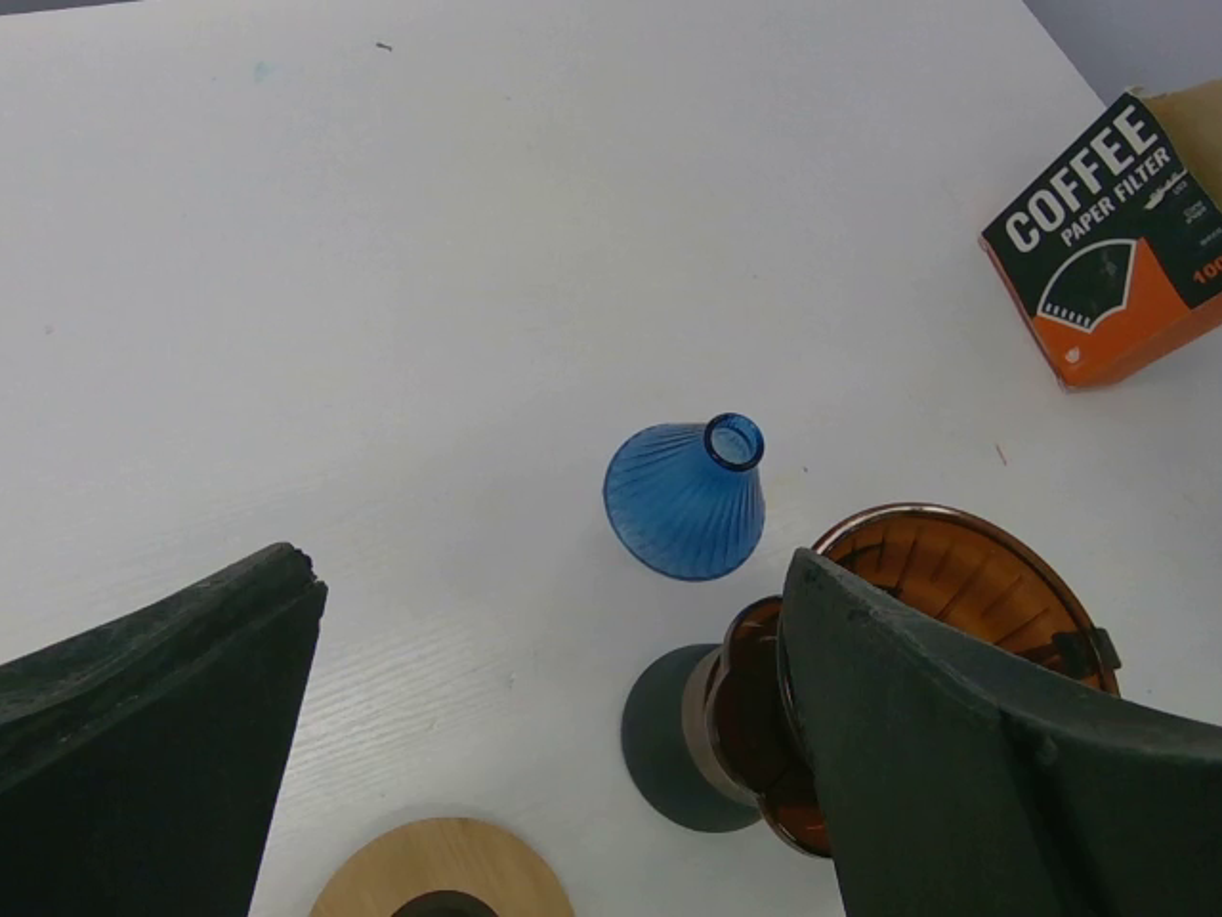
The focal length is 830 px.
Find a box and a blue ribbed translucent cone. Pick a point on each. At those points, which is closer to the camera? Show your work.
Box: pixel (1188, 211), depth ~ 46.9 cm
Blue ribbed translucent cone: pixel (682, 491), depth ~ 42.3 cm
Comparison: 42.3 < 46.9
Closer to the camera: blue ribbed translucent cone
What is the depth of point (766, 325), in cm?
53.5
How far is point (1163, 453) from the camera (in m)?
0.558
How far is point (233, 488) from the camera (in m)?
0.428
